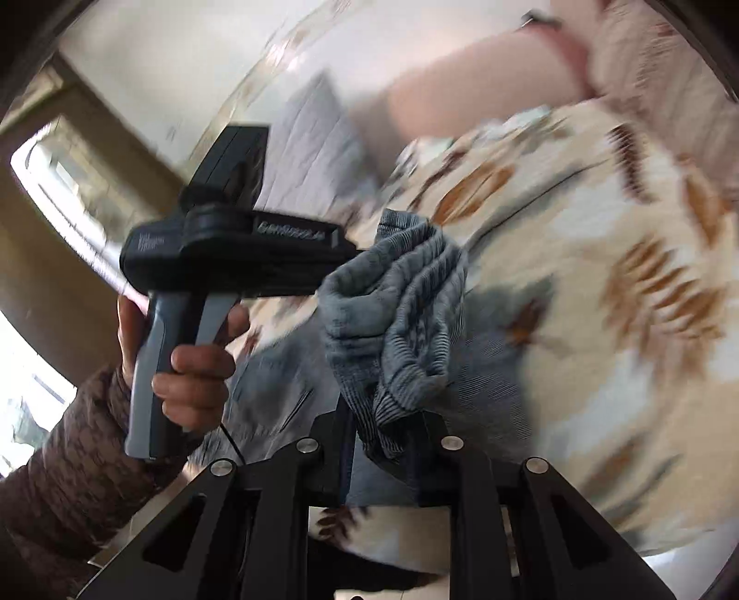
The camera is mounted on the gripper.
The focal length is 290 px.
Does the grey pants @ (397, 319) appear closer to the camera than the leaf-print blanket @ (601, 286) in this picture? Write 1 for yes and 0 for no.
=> 1
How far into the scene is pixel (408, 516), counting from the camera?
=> 17.4 cm
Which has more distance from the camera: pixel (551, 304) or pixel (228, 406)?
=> pixel (228, 406)
